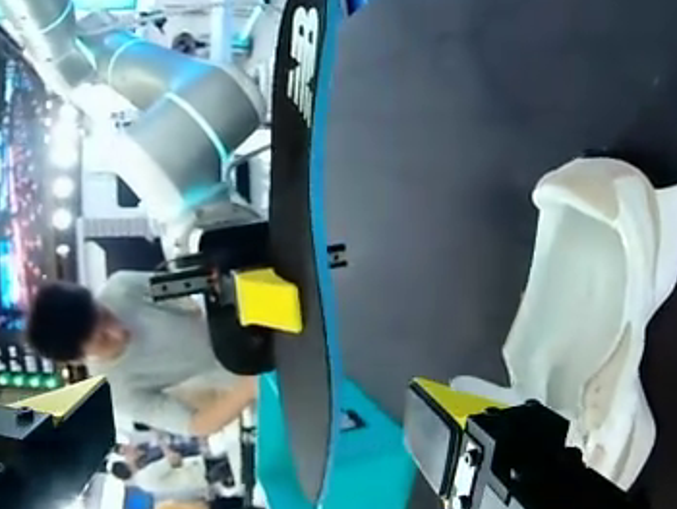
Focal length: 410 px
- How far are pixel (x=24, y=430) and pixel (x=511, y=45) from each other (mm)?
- approximately 438 mm
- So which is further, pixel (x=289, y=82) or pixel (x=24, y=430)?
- pixel (x=289, y=82)
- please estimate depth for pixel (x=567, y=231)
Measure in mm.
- approximately 230 mm
